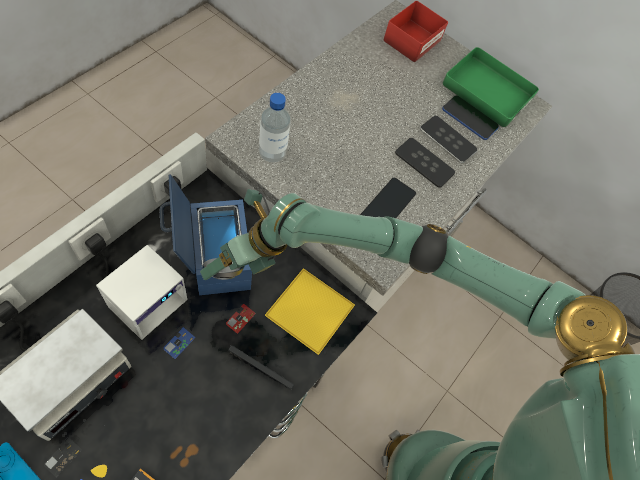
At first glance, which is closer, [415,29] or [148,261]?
[148,261]

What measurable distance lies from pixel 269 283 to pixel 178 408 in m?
0.336

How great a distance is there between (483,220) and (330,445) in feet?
3.887

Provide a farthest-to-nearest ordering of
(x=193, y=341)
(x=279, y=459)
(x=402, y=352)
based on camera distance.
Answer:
(x=402, y=352) → (x=279, y=459) → (x=193, y=341)

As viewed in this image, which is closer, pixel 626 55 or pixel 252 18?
pixel 626 55

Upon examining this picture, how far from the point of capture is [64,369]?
103.1 cm

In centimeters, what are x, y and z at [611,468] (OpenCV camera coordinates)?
(40.6, 31.9, 75.8)

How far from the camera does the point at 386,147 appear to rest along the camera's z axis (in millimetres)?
1403

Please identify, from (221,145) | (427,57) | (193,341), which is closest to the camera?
(193,341)

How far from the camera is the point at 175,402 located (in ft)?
3.648

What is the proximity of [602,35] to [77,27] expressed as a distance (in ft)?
6.597

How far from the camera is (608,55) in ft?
5.374

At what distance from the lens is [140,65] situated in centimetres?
256.9

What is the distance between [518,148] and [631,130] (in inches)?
16.50

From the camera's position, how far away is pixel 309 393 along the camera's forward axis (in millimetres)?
1952

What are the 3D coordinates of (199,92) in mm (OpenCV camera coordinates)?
(-563, -689, 2541)

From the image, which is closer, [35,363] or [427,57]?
[35,363]

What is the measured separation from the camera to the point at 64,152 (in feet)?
7.501

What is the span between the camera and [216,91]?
2.558 metres

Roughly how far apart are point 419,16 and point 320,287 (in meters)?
0.898

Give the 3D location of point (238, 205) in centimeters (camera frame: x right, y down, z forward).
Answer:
(-18.3, -7.7, 122.1)

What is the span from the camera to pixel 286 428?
5.889ft

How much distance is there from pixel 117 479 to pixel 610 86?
5.657ft
